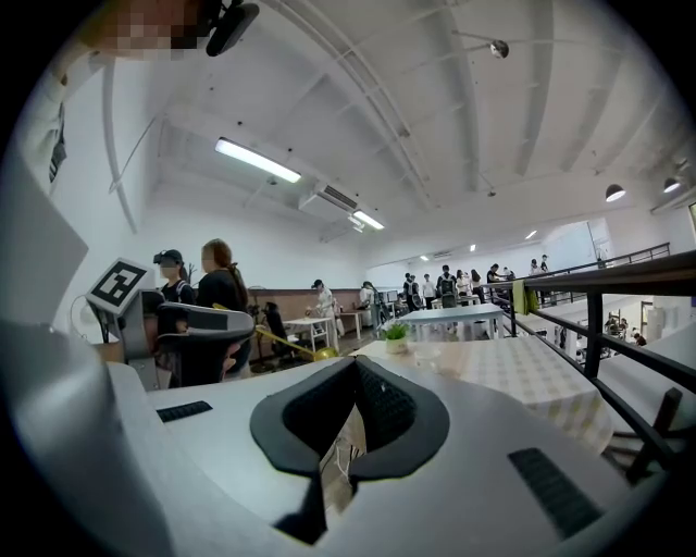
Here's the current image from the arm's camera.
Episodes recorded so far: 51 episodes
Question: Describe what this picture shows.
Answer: A wide fisheye view from a gripper shows a large white room with people standing around, several tables, a small green potted plant near a checkered tablecloth, and a dark railing on the right.

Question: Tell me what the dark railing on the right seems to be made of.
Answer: The railing seems to be made of metal painted a dark color.

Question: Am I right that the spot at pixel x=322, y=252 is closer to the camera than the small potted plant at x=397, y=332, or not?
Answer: No.

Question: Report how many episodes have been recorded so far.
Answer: So far, 51 episodes have been recorded.

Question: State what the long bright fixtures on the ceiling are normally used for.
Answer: They are normally used to light up the room.

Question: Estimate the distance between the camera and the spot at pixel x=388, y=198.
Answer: Around 3.38 m.

